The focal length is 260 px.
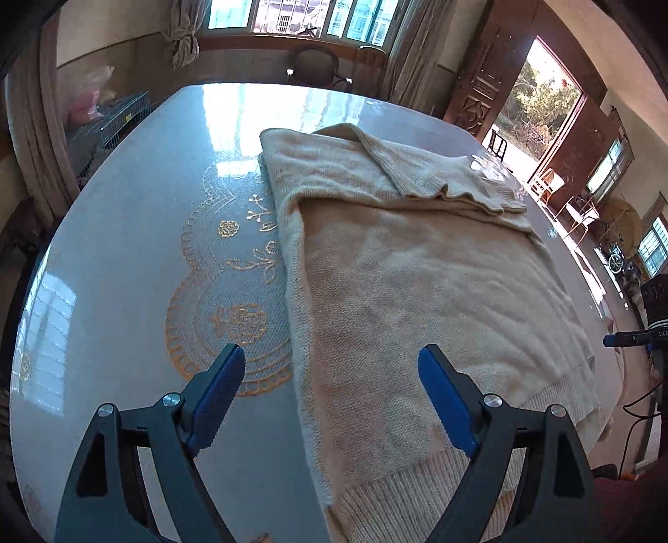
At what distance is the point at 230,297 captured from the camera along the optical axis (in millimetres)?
192

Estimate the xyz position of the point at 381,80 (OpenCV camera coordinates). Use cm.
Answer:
(54.2, -205.9, 204.1)

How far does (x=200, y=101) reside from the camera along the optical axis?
0.42m

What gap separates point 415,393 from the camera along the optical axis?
17.0 centimetres

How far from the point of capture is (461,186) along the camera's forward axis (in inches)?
12.74

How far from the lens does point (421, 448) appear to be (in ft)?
0.48

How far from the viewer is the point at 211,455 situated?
4.85 inches

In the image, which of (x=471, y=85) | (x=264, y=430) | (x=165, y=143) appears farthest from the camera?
(x=471, y=85)

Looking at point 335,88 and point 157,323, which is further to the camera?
point 335,88

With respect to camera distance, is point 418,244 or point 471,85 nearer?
point 418,244

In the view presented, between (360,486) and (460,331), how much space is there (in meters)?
0.16

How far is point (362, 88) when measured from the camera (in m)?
2.10

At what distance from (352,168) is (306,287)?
0.601ft

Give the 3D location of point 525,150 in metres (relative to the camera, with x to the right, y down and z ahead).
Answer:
(3.253, -2.130, 2.909)

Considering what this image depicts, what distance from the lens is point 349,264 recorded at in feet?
0.74

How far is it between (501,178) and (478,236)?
40.6 centimetres

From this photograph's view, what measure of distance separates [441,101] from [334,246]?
3047mm
